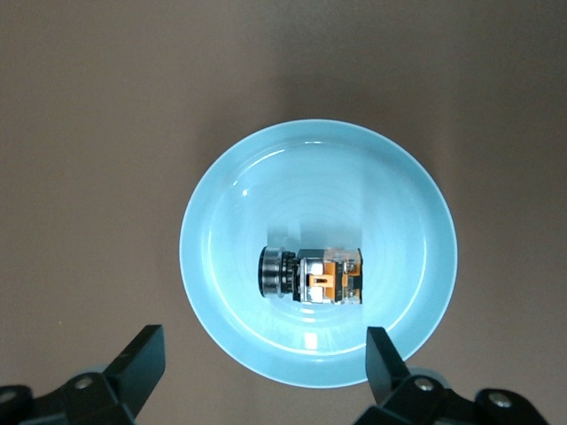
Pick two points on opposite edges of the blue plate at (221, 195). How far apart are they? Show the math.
Actual span ~ 18.4 cm
Edge pixels: (198, 317), (438, 187)
Apparent span = sqrt((438 - 198)**2 + (317 - 187)**2) = 273 px
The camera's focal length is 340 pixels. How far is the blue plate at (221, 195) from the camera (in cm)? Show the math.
Depth = focal length * actual span / apparent span = 340 * 18.4 / 273 = 22.9 cm
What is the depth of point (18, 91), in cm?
25.8
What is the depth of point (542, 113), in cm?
22.0
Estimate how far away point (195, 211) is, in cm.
23.6
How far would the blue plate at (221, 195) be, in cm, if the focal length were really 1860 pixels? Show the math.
Depth = focal length * actual span / apparent span = 1860 * 18.4 / 273 = 125.4 cm
